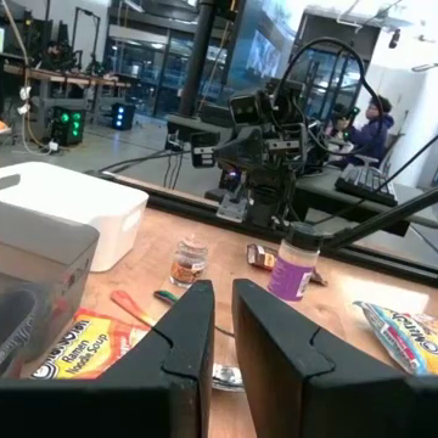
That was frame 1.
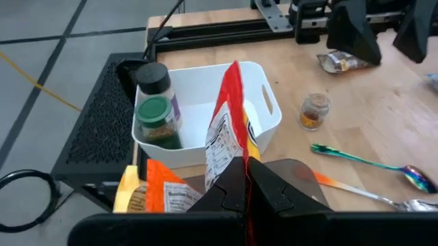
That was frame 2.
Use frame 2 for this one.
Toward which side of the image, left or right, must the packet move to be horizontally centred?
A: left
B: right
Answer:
A
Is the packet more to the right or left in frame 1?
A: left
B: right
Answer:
B
